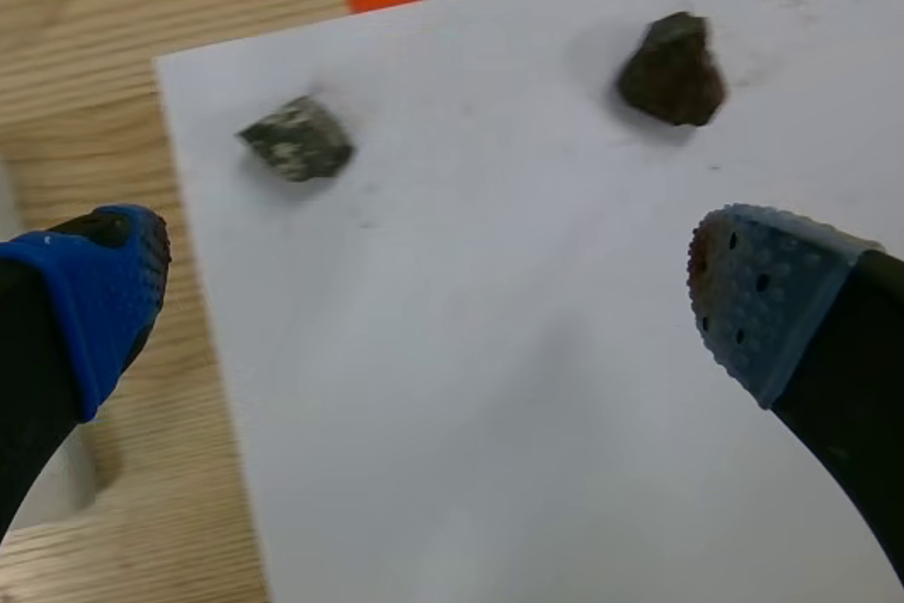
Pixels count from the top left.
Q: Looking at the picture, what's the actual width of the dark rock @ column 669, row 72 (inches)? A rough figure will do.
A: 1 in
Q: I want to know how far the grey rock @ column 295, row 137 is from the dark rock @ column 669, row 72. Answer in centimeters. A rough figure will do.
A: 9 cm
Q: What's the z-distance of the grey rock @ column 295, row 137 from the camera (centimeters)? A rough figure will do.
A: 16 cm
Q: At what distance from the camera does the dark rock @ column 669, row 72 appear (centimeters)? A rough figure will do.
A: 16 cm
